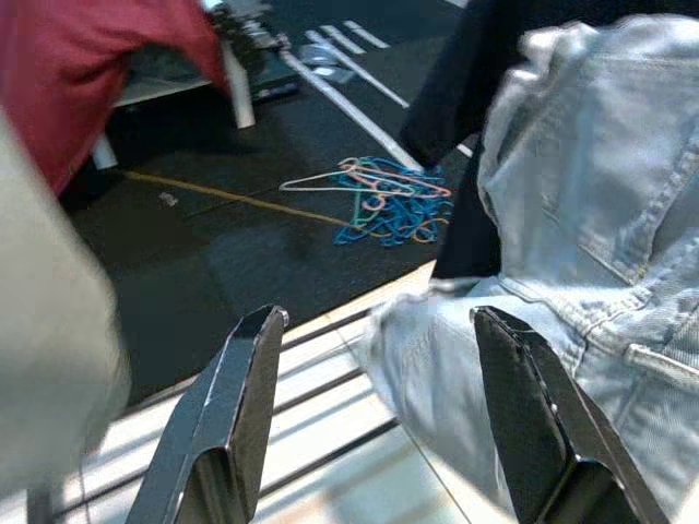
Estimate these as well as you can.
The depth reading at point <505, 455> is 3.6 in.
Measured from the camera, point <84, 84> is 39.9 in away.
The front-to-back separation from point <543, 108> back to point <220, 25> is 27.8 in.
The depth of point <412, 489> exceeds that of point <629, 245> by 19.2 in.
